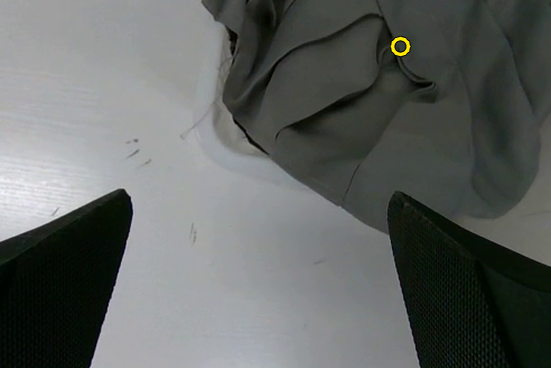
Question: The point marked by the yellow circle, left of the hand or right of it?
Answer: right

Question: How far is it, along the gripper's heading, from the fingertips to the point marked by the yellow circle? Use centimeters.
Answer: approximately 23.2 centimeters

